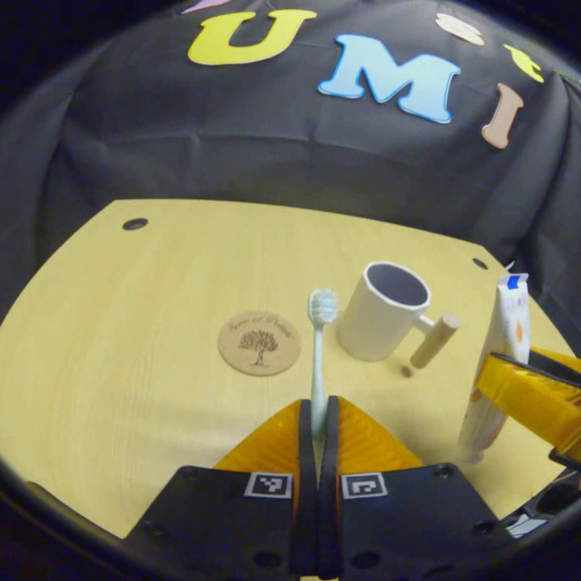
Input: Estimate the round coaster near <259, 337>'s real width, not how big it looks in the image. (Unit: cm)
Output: about 10.0 centimeters
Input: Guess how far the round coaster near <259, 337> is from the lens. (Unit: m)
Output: about 0.305 meters
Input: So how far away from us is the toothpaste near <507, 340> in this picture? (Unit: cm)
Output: about 13.2 centimeters
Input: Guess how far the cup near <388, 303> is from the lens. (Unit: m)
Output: about 0.252 meters
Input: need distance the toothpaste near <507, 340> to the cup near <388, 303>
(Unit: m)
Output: about 0.133 meters
